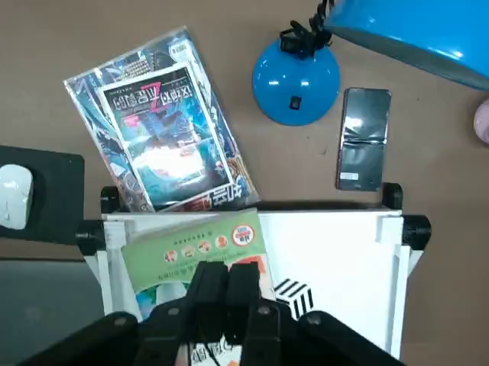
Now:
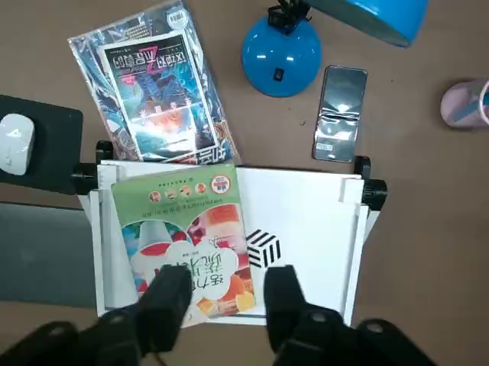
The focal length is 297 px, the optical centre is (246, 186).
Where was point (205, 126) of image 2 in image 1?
[217, 163]
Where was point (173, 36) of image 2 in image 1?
[176, 69]
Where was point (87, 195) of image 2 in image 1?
[94, 256]
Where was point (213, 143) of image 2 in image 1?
[227, 181]
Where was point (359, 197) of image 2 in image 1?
[399, 237]
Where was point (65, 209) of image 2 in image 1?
[70, 261]
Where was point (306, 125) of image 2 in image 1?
[326, 154]
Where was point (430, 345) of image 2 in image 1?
out of view
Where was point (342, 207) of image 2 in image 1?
[379, 247]
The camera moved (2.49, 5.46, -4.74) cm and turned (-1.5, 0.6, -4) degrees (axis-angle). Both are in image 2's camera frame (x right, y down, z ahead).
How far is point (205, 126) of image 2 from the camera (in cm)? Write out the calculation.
Match in image 1: (217, 163)
Lens distortion: small
Corrected for the turn = (217, 163) rotated by (1.5, -0.6, 4) degrees = (216, 153)
Shift in y = 153 - 126 = 27 px
Pixels from centre = 153 - 186 = -33 px
Depth = (focal length * move down - pixels from centre * move ahead) / shift = (297 * 5.46 - (-33) * (-4.74)) / 27 = (1621.62 - 156.42) / 27 = 1465.2 / 27 = 54.3 cm
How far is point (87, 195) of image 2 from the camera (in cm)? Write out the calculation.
Match in image 1: (94, 256)
Lens distortion: small
Corrected for the turn = (94, 256) rotated by (1.5, -0.6, 4) degrees = (87, 237)
Shift in y = 237 - 195 = 42 px
Pixels from centre = 237 - 186 = 51 px
Depth = (focal length * move down - pixels from centre * move ahead) / shift = (297 * 5.46 - 51 * (-4.74)) / 42 = (1621.62 - (-241.74)) / 42 = 1863.36 / 42 = 44.4 cm
